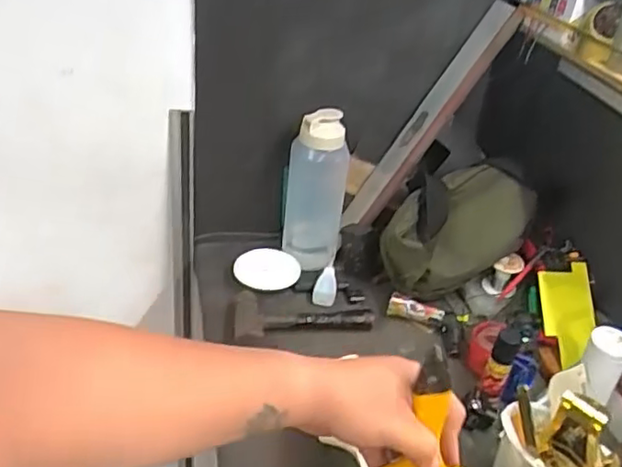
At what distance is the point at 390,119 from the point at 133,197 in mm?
450

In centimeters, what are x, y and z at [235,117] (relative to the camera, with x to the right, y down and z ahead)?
(-12.9, -19.9, 108.8)

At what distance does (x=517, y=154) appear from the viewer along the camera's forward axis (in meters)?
1.02

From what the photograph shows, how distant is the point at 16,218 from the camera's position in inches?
41.51

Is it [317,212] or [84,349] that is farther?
[317,212]

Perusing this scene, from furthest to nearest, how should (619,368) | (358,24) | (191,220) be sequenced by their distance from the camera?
(191,220) > (358,24) > (619,368)

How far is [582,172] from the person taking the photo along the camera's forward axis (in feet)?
3.28

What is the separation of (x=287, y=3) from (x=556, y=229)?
543mm

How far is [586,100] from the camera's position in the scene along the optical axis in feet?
3.19

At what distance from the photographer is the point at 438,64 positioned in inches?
38.96

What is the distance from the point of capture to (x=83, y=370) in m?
0.38

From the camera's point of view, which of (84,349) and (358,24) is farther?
(358,24)

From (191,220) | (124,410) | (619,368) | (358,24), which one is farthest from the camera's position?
(191,220)

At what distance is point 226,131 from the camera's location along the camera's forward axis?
3.589ft

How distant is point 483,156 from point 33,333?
82.6 centimetres

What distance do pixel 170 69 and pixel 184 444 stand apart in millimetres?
740

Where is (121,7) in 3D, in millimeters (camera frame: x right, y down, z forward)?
(-272, -324, 913)

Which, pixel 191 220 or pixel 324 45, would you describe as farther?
pixel 191 220

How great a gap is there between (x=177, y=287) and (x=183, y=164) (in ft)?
0.72

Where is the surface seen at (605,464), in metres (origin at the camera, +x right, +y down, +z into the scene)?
(0.311, 0.243, 0.669)

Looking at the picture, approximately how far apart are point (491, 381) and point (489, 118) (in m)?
0.42

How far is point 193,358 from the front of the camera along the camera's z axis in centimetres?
42.8

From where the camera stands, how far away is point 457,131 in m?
1.02
